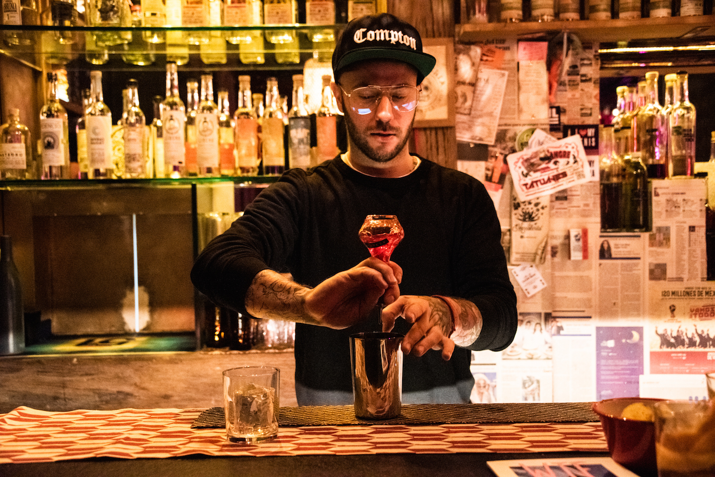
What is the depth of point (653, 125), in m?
2.186
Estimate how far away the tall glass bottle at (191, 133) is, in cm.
217.8
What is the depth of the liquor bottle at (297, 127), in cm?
211.5
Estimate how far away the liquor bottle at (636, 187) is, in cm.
220.7
